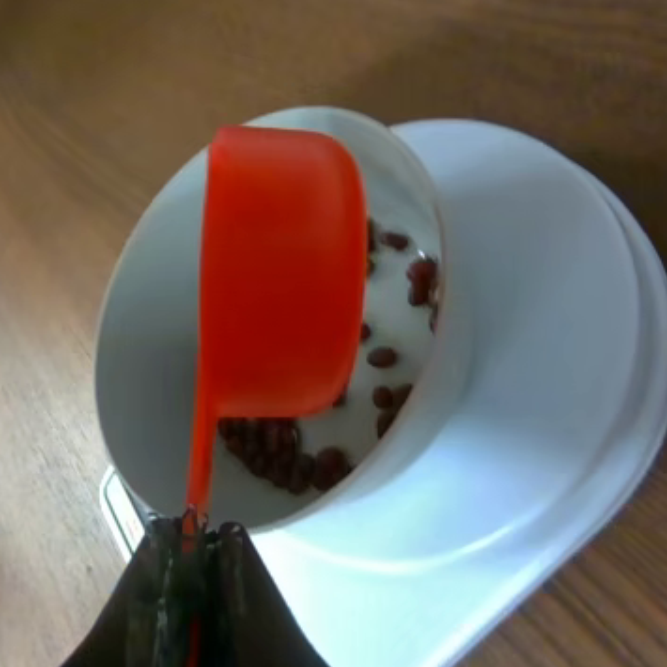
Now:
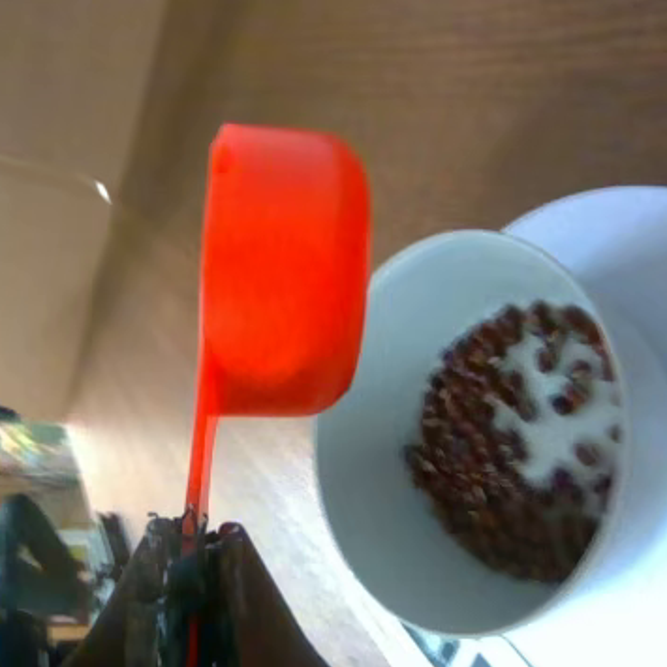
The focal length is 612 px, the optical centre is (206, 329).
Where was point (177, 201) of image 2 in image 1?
[5, 64]
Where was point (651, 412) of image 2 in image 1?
[457, 328]
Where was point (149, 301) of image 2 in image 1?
out of view
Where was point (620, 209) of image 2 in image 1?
[465, 142]
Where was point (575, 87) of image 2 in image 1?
[443, 33]
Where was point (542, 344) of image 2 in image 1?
hidden
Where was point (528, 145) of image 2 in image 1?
[385, 81]
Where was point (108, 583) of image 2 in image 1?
out of view
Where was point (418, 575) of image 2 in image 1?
[182, 475]
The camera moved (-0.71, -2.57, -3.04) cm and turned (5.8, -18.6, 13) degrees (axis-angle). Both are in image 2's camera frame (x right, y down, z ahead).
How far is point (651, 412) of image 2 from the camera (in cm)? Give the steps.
Same point in image 1: (457, 328)
Lens distortion: small
Without the rotation = (457, 328) rotated by (-5.8, 18.6, -13) degrees = (733, 302)
Shift in y = 302 - 412 = -110 px
Pixels from centre = 302 - 329 = -27 px
Depth = (focal length * move down - pixels from centre * move ahead) / shift = (612 * (-2.57) - (-27) * (-3.04)) / (-110) = (-1572.84 - 82.08) / (-110) = -1654.92 / (-110) = 15.0 cm
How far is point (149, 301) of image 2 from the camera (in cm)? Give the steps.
Same point in image 1: out of view, so can't triangulate
Depth ≈ 72.9 cm
